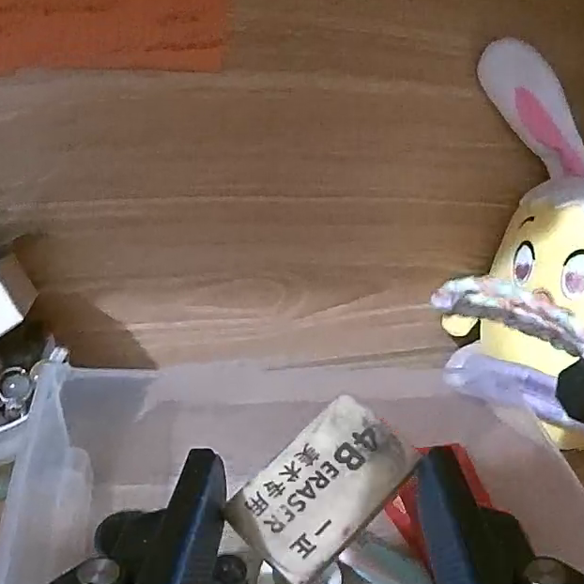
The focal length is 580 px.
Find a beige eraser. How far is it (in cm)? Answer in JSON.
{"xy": [342, 468], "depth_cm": 11.7}
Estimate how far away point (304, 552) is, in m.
0.107
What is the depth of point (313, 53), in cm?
31.4
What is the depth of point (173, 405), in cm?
29.1
